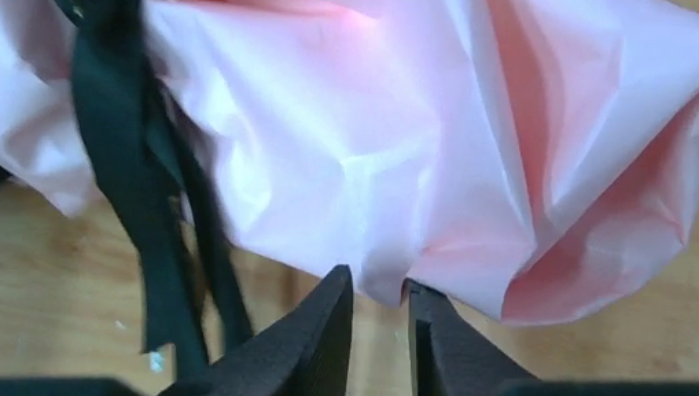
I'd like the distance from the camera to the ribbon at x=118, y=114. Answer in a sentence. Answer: Its depth is about 19.0 centimetres.
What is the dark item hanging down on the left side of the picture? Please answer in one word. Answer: Ribbon
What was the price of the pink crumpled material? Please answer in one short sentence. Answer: The price cannot be determined from the photo.
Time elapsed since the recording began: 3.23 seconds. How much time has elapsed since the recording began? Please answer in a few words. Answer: 3.23 seconds
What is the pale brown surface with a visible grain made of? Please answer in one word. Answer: Wood
